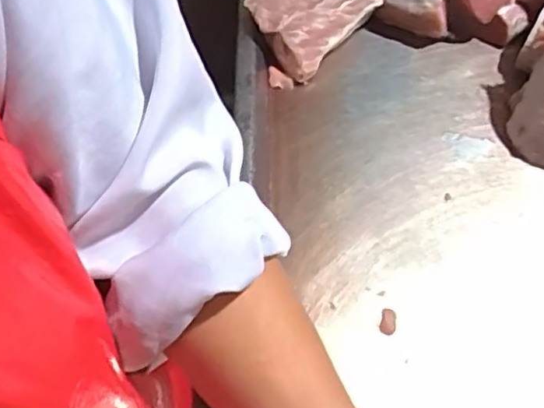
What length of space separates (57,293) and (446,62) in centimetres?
70.2

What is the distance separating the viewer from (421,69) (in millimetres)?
818

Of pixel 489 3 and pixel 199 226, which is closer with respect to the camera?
pixel 199 226

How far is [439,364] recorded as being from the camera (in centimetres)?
61.3

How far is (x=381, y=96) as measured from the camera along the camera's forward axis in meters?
0.791

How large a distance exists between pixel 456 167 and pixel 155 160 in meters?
0.497

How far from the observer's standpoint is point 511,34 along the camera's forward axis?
33.17 inches

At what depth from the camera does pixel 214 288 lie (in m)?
0.306

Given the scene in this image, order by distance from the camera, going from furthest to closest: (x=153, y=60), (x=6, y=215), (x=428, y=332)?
(x=428, y=332), (x=153, y=60), (x=6, y=215)

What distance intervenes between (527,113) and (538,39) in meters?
0.093

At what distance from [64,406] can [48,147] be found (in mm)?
110

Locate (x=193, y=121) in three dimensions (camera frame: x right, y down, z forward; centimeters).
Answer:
(-4.7, -5.0, 36.0)

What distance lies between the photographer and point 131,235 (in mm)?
339

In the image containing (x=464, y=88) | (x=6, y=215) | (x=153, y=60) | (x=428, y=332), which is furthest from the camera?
(x=464, y=88)

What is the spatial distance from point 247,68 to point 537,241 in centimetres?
39.0

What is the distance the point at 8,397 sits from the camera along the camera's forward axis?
231mm

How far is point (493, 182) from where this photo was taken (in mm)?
728

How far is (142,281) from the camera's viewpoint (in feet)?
1.040

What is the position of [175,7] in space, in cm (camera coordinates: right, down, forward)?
(-5.2, -10.6, 31.8)

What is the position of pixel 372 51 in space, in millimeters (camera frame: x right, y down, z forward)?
(137, -211, 839)

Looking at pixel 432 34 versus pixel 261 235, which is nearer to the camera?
pixel 261 235

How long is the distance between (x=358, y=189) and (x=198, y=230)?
0.409m
